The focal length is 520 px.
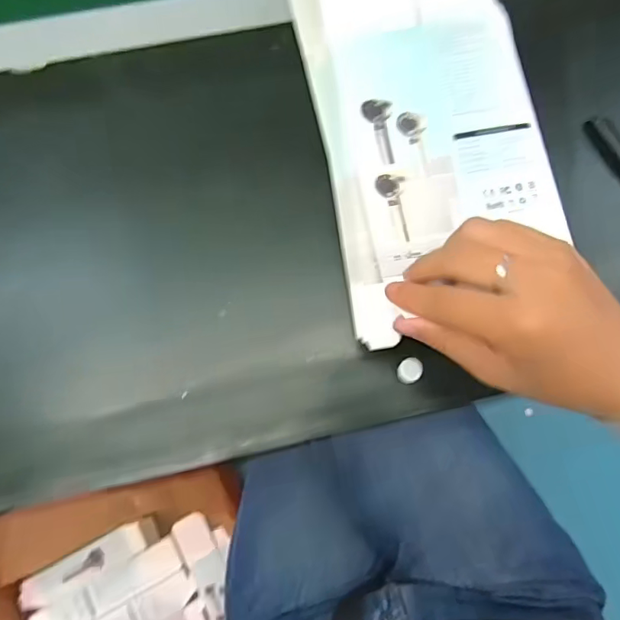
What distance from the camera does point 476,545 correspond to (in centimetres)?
42.4

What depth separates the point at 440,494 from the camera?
43.0cm

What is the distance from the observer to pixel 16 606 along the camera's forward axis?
946 mm

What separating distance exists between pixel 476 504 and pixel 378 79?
0.334 m

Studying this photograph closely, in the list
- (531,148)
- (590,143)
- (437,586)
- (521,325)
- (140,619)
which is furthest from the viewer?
(140,619)

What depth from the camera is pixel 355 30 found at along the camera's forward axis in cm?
32.0

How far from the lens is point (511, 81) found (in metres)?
0.313

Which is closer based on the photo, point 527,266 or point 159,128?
point 527,266

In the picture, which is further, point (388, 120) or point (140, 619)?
point (140, 619)

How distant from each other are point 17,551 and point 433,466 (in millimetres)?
852

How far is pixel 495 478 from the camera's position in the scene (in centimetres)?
42.5

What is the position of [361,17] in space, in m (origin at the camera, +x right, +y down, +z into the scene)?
(0.033, -0.187, 0.321)

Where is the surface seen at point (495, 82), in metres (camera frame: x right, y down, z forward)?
(0.116, -0.142, 0.311)

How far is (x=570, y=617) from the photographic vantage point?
41.6cm

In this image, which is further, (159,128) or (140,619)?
(140,619)

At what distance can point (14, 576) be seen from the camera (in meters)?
0.948

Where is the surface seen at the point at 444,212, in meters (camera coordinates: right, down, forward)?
(0.079, -0.057, 0.296)

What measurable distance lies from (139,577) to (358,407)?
2.552ft

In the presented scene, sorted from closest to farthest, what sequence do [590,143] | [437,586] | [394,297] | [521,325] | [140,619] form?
[521,325], [394,297], [590,143], [437,586], [140,619]

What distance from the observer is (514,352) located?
228 millimetres

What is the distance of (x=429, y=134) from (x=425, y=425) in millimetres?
236

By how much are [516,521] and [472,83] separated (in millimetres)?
345

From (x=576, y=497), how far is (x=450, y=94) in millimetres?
385
